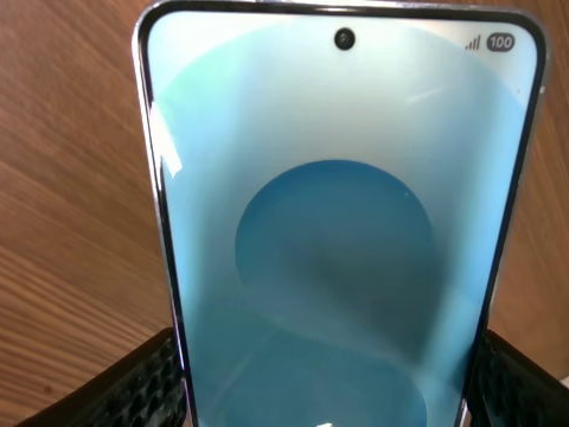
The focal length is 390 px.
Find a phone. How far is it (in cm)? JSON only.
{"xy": [340, 114], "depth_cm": 6.9}
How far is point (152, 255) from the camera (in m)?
0.210
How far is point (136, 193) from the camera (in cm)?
19.0
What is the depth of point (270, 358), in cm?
8.7
